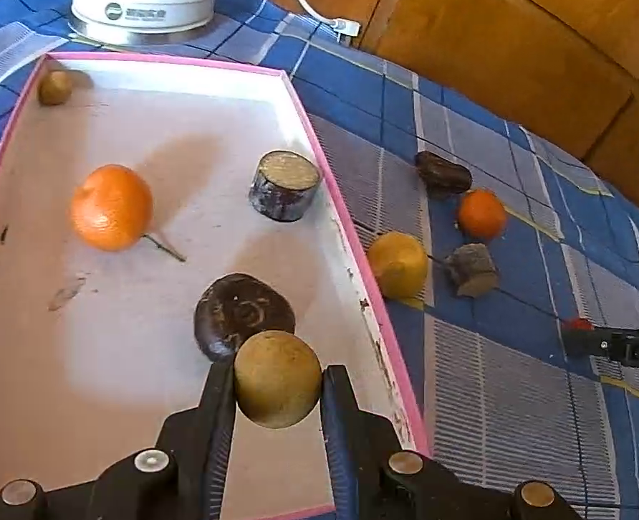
1. Tell me the distance from the viewpoint to the point at 401,110. Roughly is fine. Answer in a sentence.
In camera coordinates, the point at 401,110 has a depth of 0.44 meters.
2. What is the depth value of the point at 360,29? Roughly is fine. Answer in a sentence.
Looking through the camera, the point at 360,29 is about 0.52 meters away.
3. How far away from the viewer does the point at 226,109 sit? Roughly is fine. Answer in a sentence.
Measured from the camera, the point at 226,109 is 0.32 meters away.
4. Which one is more distant from the lens: the point at 18,132 or the point at 493,176? Answer in a sentence.
Between the point at 493,176 and the point at 18,132, the one that lies farther from the camera is the point at 493,176.
5. Which lies at a shorter distance from the camera: the point at 571,261 or the point at 3,102? Answer in a sentence.
When the point at 571,261 and the point at 3,102 are compared by distance to the camera, the closer is the point at 3,102.
